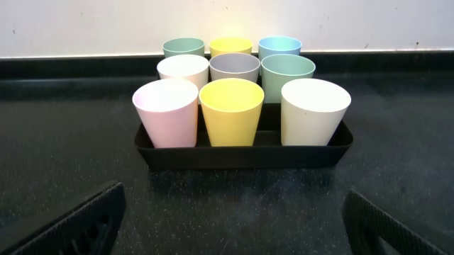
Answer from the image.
Measured from the camera, what are the coordinates of the pink cup along x right, y down, z forward? Please use metres.
Answer: (-0.072, -0.037, 0.290)
